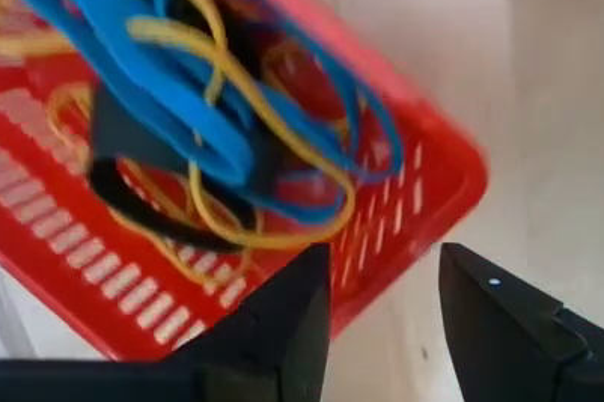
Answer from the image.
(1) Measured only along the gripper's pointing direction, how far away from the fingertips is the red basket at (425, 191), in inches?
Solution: 0.3 in.
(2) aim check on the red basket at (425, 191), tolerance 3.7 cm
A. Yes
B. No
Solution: A
